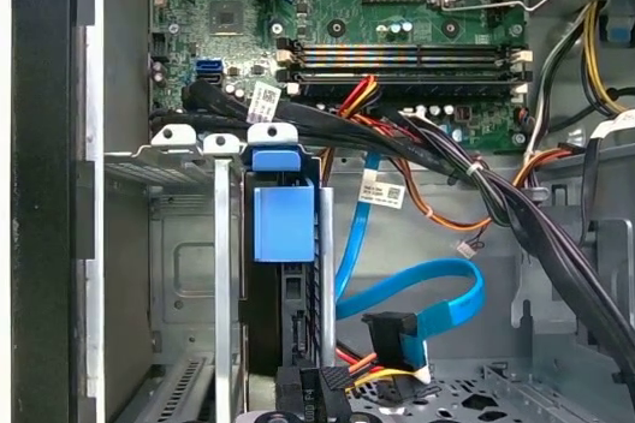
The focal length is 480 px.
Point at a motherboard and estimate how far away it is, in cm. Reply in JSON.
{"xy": [302, 3], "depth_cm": 30.8}
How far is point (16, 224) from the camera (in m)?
0.146
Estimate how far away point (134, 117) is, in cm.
25.2
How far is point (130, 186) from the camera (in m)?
0.269
